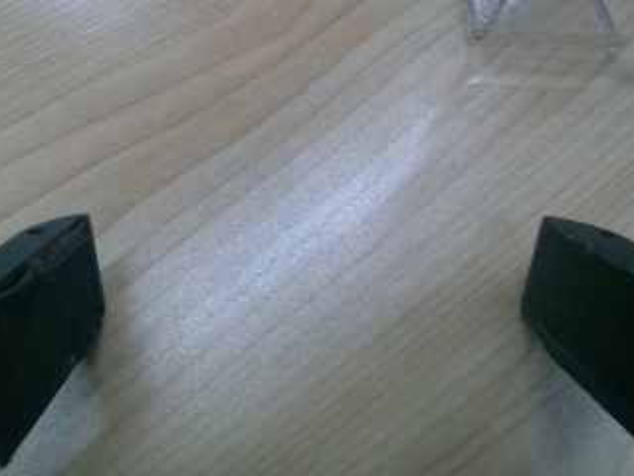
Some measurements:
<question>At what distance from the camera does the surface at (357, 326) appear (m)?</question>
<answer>Its depth is about 0.096 m.</answer>
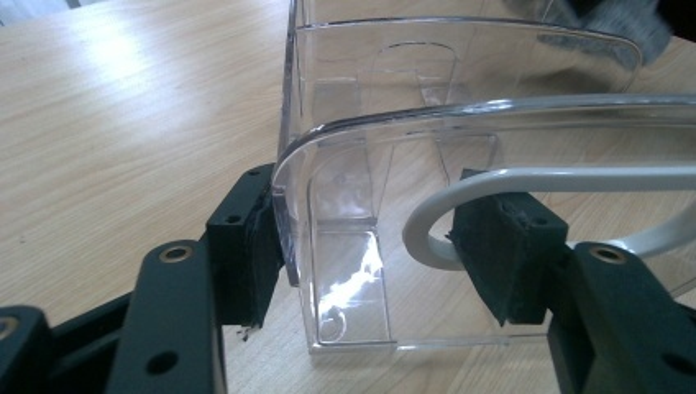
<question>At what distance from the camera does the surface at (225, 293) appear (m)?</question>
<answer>Its depth is about 0.080 m.</answer>
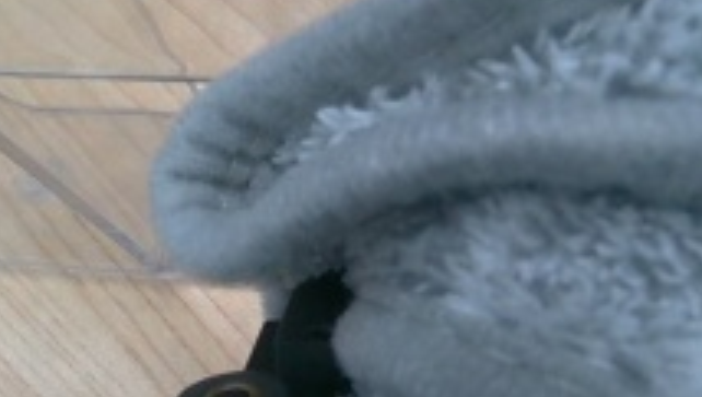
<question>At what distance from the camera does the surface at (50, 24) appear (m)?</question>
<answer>Its depth is about 0.202 m.</answer>
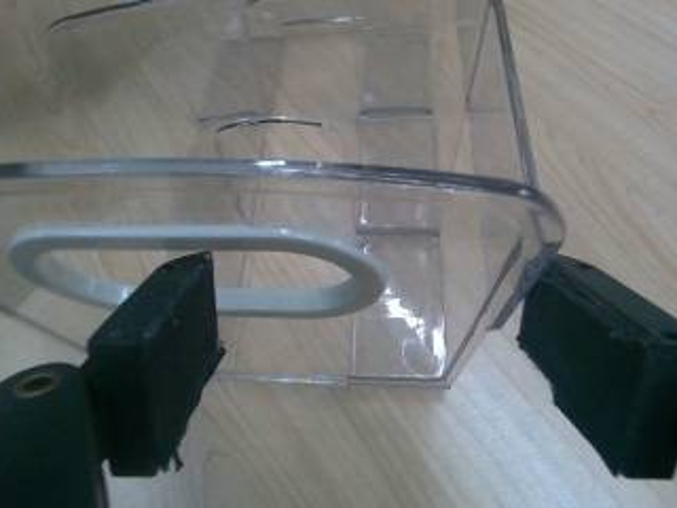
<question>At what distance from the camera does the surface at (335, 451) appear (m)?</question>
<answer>Its depth is about 0.187 m.</answer>
